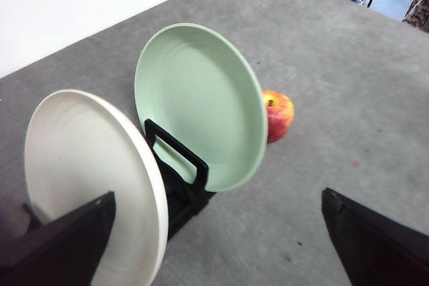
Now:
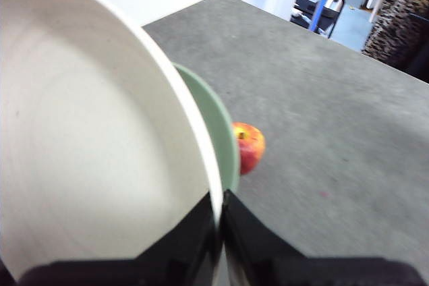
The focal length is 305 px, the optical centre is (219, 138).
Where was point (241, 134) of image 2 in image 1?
[270, 101]
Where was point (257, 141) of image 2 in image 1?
[286, 109]
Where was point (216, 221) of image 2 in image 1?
moved
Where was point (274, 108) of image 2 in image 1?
[305, 78]
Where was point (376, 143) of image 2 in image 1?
[413, 113]
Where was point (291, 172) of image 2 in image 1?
[322, 141]
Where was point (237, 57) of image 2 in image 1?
[268, 27]
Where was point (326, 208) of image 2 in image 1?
[356, 177]
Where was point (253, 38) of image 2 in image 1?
[284, 7]
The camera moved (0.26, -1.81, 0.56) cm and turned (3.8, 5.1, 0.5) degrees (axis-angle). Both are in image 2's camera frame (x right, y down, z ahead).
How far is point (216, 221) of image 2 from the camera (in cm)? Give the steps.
Same point in image 1: it moved, so can't triangulate
Estimated depth ≈ 11.7 cm
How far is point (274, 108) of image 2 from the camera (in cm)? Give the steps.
Same point in image 1: (305, 78)
Lens distortion: small
Corrected for the turn = (305, 78) rotated by (-3.8, -5.1, -0.5) degrees = (275, 99)
Parallax in y = 99 − 108 = -9 px, too small to triangulate
Estimated depth ≈ 58.7 cm
